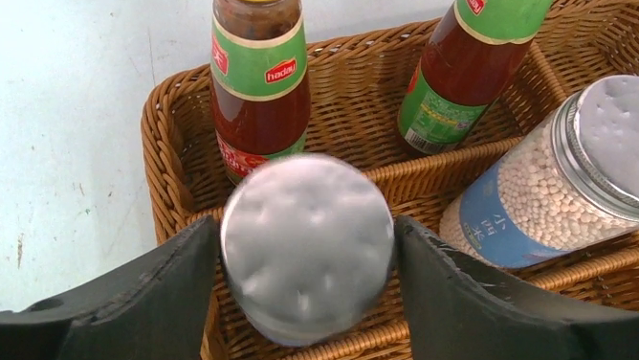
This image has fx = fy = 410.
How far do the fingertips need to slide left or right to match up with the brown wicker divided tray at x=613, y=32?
Roughly 0.253 m to the right.
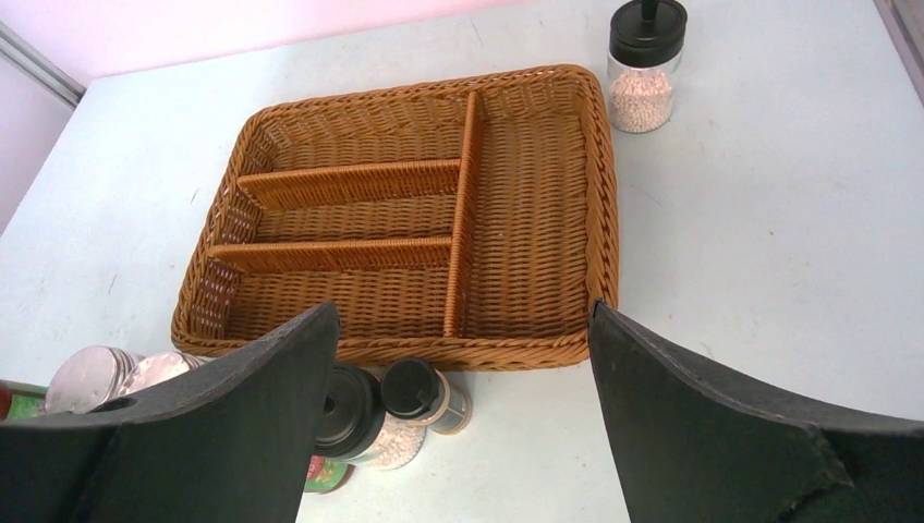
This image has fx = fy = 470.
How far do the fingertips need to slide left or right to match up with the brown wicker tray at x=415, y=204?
Roughly 0.051 m to the left.
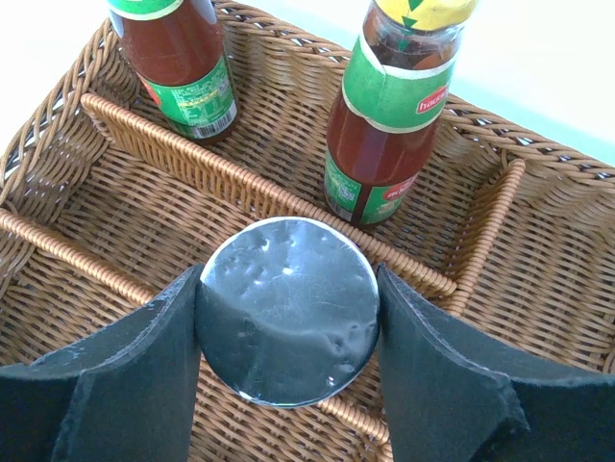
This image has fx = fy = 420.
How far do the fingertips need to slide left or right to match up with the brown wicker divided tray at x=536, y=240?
Roughly 0.165 m to the right.
